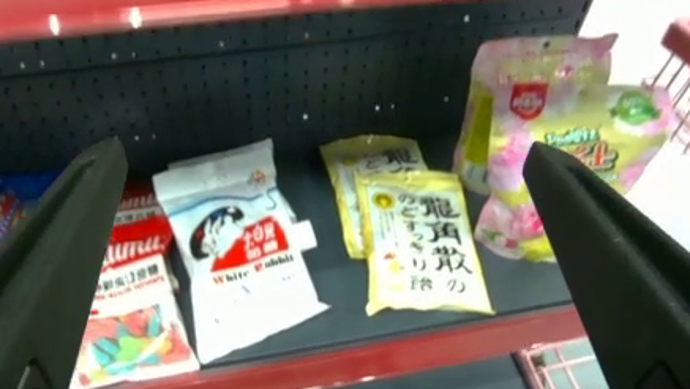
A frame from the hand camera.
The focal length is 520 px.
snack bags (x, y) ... (236,268)
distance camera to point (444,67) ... 677 mm
